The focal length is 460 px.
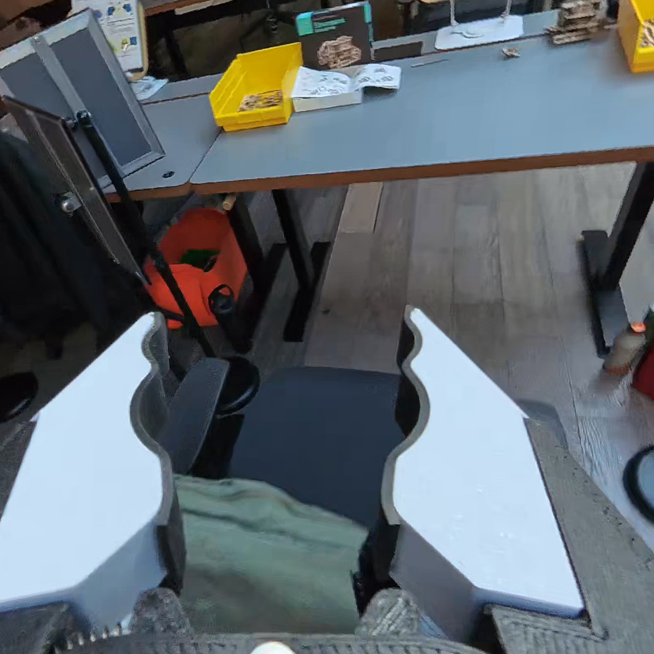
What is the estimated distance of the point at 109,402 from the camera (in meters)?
0.090

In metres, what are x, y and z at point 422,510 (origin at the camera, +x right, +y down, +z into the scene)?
(0.014, 0.029, 0.072)

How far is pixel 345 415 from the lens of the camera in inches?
36.97

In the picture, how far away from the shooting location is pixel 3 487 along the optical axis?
0.070 metres

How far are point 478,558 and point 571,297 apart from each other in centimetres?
179.6

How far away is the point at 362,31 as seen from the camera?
1302 mm

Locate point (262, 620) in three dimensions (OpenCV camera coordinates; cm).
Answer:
(-4.0, 17.5, 25.9)

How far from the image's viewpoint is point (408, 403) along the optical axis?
10.2cm

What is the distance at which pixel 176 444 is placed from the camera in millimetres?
759

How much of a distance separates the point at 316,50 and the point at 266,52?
6.45 inches

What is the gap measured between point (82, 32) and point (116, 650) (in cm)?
115.6

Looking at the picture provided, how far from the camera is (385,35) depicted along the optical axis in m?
3.487

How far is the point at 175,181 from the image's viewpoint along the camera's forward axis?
1.198 m

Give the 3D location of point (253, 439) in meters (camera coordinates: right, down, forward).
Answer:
(-0.157, 0.236, 0.918)

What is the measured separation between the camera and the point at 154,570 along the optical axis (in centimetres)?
6.8
